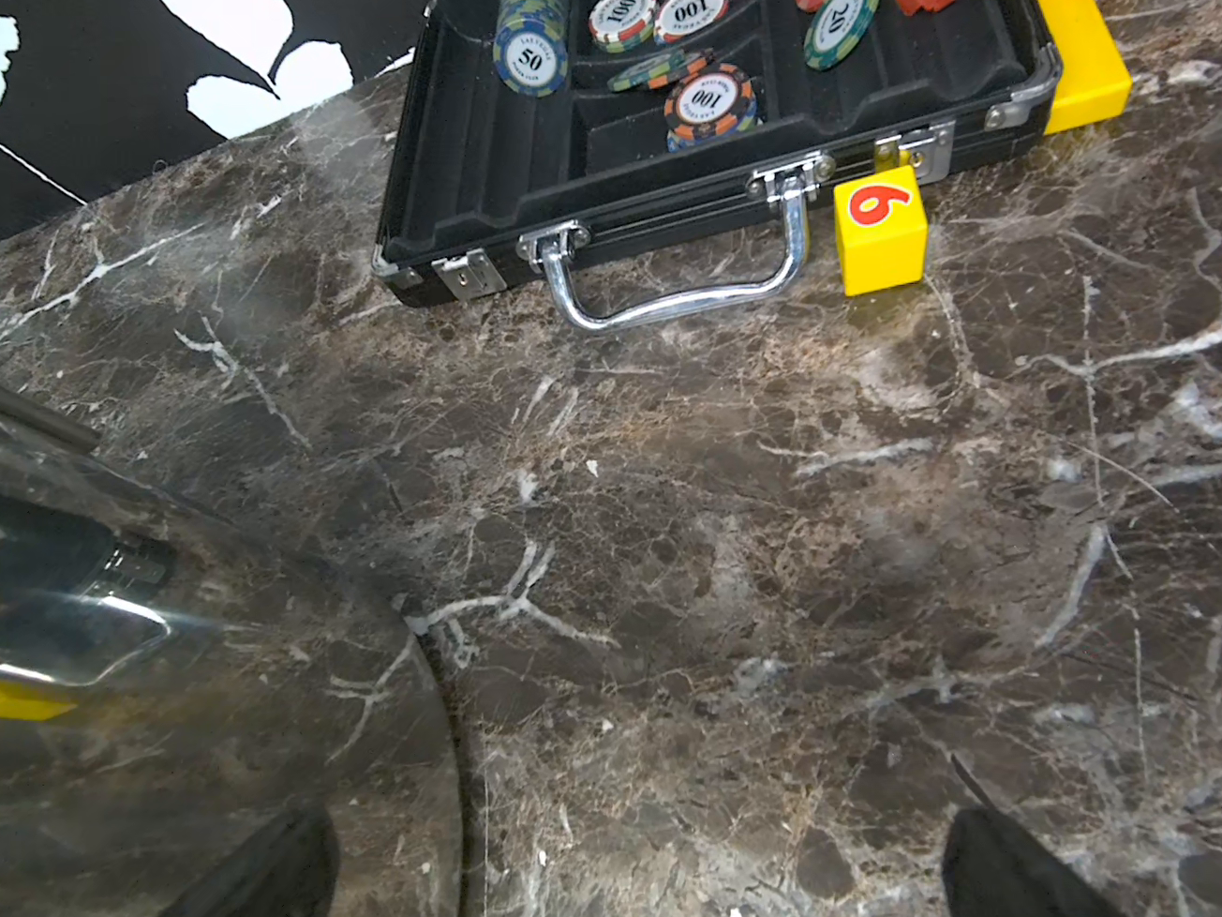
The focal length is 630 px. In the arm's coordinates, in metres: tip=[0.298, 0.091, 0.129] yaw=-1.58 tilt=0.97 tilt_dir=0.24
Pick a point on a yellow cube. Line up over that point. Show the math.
Yellow cube: pixel (880, 214)
Spot straight below the gripper: (762, 822)
Error right in the image ≈ 0.061 m
Error up in the image ≈ 0.175 m
Image right, in the arm's axes = (cos(yaw), sin(yaw)) = (cos(-1.58), sin(-1.58)) = (-0.009, -1.000)
Image up, in the arm's axes = (-sin(yaw), cos(yaw)) = (1.000, -0.009)
Move = error right × image right + error up × image up = 0.061 × (-0.009, -1.000) + 0.175 × (1.000, -0.009) = (0.174, -0.063) m
Goal = tip + move = (0.298, 0.091) + (0.174, -0.063) = (0.472, 0.028) m
Distance to move = √(0.174² + (-0.063)²) = 0.185 m
Lined up to begin with (within 0.02 m)? 0.185 ≥ 0.02, so no
